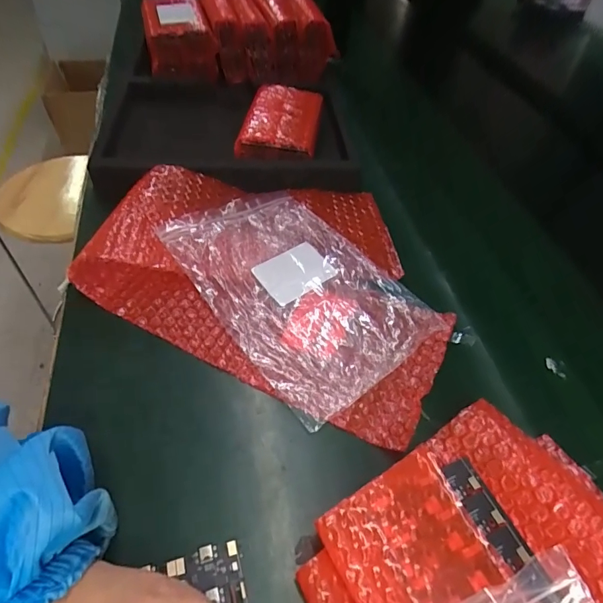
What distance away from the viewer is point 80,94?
1.480m

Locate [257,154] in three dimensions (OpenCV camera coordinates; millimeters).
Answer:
(-52, -173, 493)

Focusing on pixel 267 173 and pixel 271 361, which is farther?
pixel 267 173

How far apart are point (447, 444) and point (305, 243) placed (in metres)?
0.229

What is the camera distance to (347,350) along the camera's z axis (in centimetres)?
34.9

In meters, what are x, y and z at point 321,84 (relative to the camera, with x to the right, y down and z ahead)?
(0.031, -0.337, 0.651)

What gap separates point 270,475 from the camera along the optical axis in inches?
11.25

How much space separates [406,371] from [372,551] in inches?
5.64

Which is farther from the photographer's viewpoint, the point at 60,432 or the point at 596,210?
the point at 596,210

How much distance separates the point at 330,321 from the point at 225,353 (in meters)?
0.094

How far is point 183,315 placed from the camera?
364 mm

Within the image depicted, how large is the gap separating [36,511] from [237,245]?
10.74 inches

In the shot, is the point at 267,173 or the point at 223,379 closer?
the point at 223,379

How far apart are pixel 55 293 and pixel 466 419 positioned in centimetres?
141.5

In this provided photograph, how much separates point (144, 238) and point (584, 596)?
0.395 metres

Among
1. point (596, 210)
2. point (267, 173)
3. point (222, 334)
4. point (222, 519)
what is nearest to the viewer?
point (222, 519)

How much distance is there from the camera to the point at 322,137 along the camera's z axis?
0.529 meters

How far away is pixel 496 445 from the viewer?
0.932ft

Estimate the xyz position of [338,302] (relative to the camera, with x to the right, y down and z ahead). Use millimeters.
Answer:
(33, 1, 374)

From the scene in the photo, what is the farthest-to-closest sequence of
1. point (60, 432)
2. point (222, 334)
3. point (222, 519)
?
point (222, 334) > point (222, 519) > point (60, 432)

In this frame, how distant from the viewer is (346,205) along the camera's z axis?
0.480 metres

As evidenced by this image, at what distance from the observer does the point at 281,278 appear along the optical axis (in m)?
0.391

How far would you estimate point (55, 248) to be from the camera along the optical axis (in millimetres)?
1264
